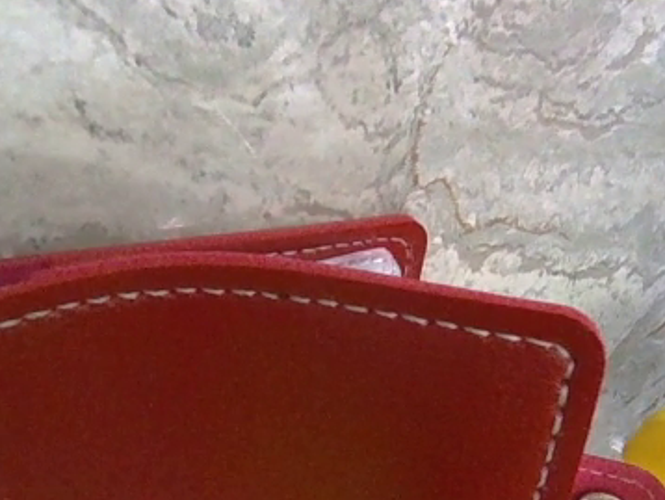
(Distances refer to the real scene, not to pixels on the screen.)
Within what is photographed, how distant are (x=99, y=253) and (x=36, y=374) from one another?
1.8 cm

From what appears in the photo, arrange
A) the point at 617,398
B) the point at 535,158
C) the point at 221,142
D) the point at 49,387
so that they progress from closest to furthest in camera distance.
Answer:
the point at 49,387, the point at 221,142, the point at 535,158, the point at 617,398

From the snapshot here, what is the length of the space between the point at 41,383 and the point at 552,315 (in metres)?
0.048

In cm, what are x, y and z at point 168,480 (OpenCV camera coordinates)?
(-1.7, 2.4, 7.3)

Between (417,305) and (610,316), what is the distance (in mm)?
119

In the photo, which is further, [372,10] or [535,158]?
[535,158]

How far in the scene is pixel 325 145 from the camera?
0.321ft

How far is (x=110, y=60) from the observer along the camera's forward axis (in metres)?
0.075

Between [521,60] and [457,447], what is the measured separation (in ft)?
0.226

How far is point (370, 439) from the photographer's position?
2.84 inches

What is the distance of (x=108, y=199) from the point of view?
8.0 cm

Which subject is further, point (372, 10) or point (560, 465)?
point (372, 10)

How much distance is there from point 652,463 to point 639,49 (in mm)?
79

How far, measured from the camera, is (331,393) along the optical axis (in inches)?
2.79

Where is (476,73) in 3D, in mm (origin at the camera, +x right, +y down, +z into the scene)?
(21, -26, 112)

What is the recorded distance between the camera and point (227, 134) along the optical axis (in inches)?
3.43

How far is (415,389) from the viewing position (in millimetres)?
70

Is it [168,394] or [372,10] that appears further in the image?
[372,10]

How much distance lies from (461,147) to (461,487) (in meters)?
0.059

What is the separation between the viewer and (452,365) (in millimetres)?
69

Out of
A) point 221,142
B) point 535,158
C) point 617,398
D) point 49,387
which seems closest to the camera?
point 49,387

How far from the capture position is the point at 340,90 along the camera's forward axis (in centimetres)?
9.6

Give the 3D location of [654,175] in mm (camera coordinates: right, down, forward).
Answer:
(68, -16, 160)
